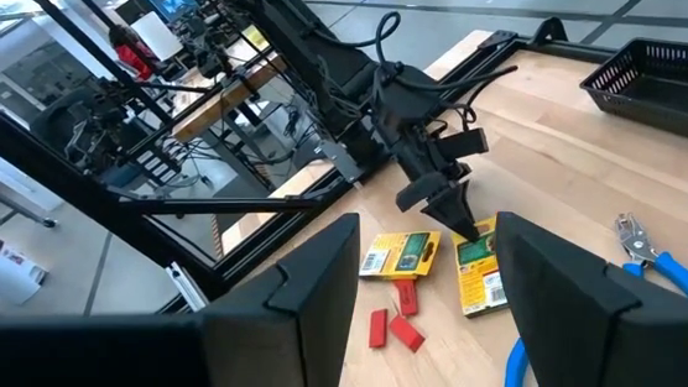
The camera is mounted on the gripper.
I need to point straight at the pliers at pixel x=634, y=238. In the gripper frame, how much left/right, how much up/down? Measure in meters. Right: 0.237 m, down: 0.163 m
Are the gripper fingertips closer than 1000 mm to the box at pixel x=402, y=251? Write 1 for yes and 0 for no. 1
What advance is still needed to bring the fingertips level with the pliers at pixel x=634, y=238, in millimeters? Approx. 263 mm
